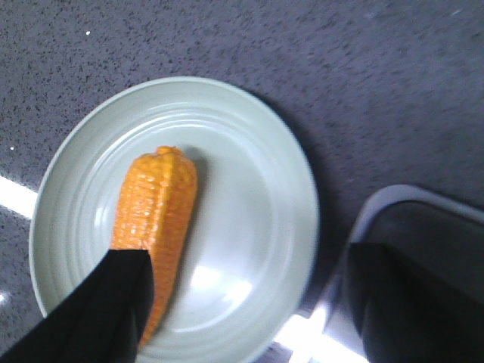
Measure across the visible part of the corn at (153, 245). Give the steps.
Actual size ≈ 4.2 cm
Edge pixels: (112, 235), (181, 253)
Size in the image = √((181 - 112)² + (253 - 235)²) = 71 px
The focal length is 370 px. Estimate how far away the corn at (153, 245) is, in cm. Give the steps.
Distance = focal length × actual size / size in the image = 370 × 4.2 / 71 = 21.9 cm
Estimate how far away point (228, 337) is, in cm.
22.5
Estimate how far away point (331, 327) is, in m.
0.19
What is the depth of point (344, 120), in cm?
23.7
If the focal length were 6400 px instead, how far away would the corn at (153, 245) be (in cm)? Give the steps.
Distance = focal length × actual size / size in the image = 6400 × 4.2 / 71 = 378.6 cm
